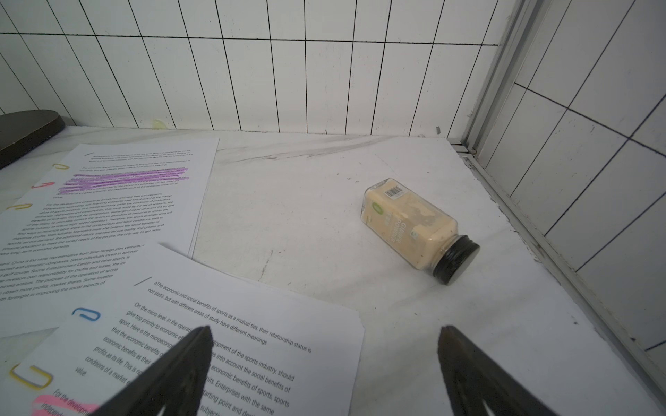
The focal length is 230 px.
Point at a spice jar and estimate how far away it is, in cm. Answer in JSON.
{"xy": [414, 226], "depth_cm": 20.3}
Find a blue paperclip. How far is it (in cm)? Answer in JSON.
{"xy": [85, 313], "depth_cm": 18.6}
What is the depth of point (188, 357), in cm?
8.0
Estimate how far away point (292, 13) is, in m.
0.357
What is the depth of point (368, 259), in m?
0.228
